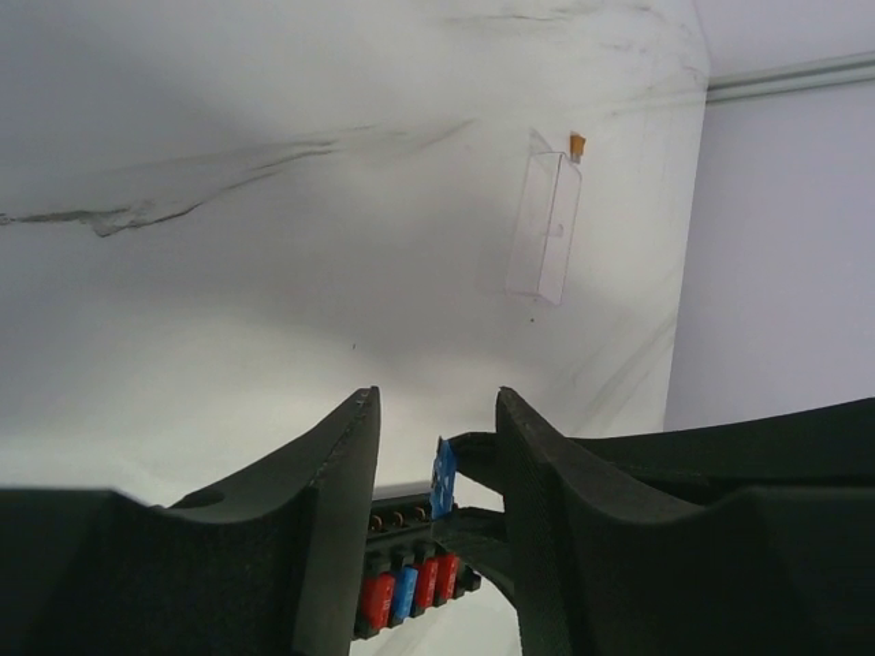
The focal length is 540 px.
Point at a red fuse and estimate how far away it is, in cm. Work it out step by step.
Pixel: (378, 588)
Opposite edges: (371, 627), (380, 574)
Apparent size = √((380 − 371)² + (627 − 574)²) = 54 px
Real size ≈ 2.0 cm
Distance from the camera = focal length × real size ÷ apparent size = 540 × 2.0 ÷ 54 = 20.0 cm
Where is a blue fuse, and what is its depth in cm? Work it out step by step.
Pixel: (405, 580)
Opposite edges: (400, 621), (407, 567)
Apparent size = √((407 − 400)² + (621 − 567)²) = 54 px
Real size ≈ 2.1 cm
Distance from the camera = focal length × real size ÷ apparent size = 540 × 2.1 ÷ 54 = 21.0 cm
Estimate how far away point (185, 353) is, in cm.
16.7
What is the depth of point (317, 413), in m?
0.214
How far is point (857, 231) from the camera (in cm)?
67.0
